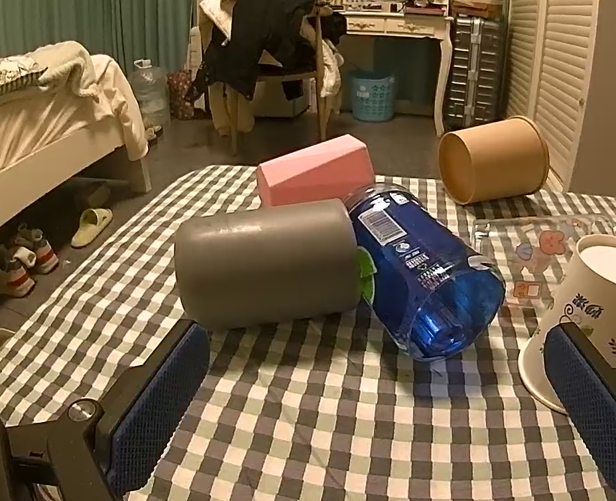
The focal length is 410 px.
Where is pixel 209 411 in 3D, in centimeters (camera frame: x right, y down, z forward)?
(-5.2, 8.2, 19.6)

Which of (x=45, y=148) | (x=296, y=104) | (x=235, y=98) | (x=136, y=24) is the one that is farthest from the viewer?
(x=136, y=24)

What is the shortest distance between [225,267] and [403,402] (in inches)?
4.61

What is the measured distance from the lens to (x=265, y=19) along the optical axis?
1394 millimetres

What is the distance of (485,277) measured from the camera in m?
0.191

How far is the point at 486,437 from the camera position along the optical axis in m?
0.172

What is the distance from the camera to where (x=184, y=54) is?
111.45 inches

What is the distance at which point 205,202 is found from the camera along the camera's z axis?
401 mm

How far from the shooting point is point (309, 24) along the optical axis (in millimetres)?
1663

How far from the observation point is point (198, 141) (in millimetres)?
2219

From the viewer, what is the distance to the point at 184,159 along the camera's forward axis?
198.5 cm

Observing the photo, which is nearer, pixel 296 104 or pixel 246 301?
pixel 246 301

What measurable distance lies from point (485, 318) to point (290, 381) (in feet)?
0.369

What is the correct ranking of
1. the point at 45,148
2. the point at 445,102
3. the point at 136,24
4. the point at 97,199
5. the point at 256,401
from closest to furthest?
the point at 256,401, the point at 45,148, the point at 97,199, the point at 445,102, the point at 136,24

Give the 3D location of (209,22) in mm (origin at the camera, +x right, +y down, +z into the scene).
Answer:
(-494, -1020, 1636)

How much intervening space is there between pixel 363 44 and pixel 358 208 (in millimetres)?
2519

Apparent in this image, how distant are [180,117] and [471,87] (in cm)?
191.4

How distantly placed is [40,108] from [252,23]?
861 mm

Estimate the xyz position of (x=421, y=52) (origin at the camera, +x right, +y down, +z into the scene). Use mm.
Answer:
(671, -1214, 2235)

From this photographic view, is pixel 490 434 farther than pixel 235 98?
No

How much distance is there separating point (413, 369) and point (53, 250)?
1428mm

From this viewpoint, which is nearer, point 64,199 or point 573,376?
point 573,376

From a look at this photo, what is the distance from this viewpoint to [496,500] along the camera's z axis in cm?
14.3
